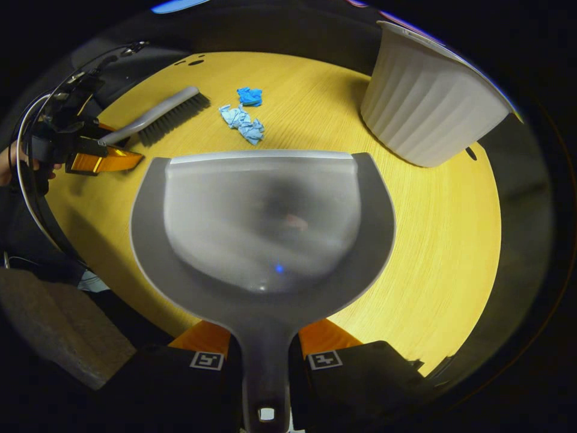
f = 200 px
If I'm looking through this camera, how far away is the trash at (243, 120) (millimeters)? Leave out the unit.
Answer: 245
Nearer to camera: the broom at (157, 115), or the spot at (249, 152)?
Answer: spot at (249, 152)
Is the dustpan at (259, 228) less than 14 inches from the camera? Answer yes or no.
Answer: yes
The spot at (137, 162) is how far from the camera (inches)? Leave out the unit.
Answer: 8.6
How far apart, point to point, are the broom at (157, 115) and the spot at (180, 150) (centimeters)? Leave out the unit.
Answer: 7.7
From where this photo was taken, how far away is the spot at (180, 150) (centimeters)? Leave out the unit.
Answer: 23.4
